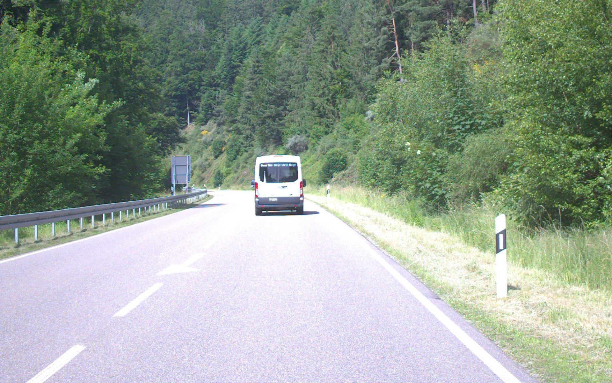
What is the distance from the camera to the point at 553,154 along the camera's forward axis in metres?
20.3

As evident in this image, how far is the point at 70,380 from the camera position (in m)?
8.30

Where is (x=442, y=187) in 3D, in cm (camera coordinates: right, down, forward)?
(441, -1, 3483)

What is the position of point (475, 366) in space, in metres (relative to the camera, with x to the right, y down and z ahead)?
(1.40, 1.45, 8.91)

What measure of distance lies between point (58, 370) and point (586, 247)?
1024 cm

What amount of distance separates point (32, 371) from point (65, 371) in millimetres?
285

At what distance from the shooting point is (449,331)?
36.1ft

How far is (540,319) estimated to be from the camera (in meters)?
11.8

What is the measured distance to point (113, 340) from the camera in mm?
10305

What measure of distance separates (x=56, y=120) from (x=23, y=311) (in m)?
28.7

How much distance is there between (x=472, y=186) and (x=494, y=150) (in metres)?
1.26

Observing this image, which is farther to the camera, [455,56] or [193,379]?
[455,56]

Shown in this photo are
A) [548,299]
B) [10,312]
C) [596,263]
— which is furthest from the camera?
[596,263]

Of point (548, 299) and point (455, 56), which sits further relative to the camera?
point (455, 56)

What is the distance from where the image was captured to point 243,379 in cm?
833

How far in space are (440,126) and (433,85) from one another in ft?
9.27

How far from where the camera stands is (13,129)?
3965cm

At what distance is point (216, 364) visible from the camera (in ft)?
29.4

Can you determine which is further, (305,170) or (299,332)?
(305,170)

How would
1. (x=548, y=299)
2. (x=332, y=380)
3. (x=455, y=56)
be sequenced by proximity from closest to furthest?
(x=332, y=380) → (x=548, y=299) → (x=455, y=56)

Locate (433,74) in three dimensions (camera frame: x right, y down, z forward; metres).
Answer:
(4.71, -4.10, 39.83)

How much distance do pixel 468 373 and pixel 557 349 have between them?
1.54 meters

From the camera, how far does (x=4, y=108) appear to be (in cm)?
4125
